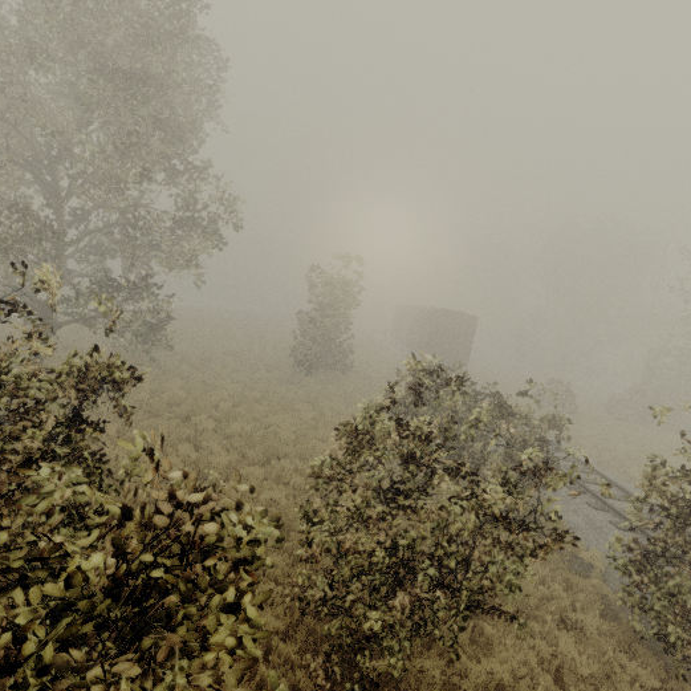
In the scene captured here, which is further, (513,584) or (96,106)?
(96,106)

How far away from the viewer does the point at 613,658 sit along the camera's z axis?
670 centimetres

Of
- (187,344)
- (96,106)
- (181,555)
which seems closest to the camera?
(181,555)

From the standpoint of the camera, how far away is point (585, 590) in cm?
876

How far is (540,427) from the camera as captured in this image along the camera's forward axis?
10.6m

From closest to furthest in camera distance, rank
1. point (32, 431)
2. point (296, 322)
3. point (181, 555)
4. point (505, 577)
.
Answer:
point (181, 555) < point (32, 431) < point (505, 577) < point (296, 322)

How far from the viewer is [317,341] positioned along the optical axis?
23705mm

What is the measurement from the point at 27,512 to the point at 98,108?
11175 mm

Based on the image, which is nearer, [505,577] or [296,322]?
[505,577]

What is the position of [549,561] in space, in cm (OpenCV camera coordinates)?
(437, 465, 964)

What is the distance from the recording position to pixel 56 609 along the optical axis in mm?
2820

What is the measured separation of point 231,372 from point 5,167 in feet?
41.0

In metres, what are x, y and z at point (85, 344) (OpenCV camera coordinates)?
(-13.08, -0.06, 20.58)

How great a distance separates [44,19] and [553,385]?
3001cm

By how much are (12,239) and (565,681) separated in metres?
15.9

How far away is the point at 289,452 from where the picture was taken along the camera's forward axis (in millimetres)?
12487

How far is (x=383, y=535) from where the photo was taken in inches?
229

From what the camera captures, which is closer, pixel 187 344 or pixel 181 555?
pixel 181 555

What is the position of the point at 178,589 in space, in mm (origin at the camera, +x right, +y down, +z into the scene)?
(-1325, 1922, 3351)
